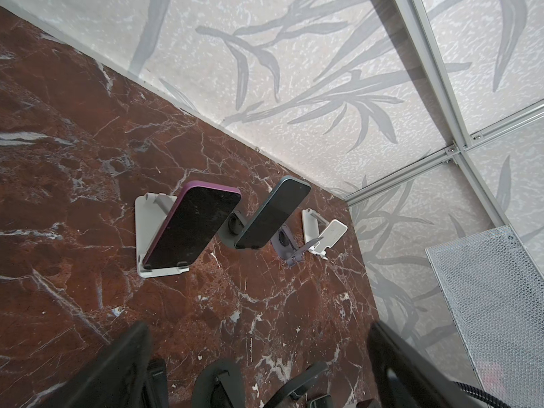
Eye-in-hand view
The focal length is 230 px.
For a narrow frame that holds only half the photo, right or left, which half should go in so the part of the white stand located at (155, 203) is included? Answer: left
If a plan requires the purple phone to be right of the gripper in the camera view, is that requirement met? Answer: no
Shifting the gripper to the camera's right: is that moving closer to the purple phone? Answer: no
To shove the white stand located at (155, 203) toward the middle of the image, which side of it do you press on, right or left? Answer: left
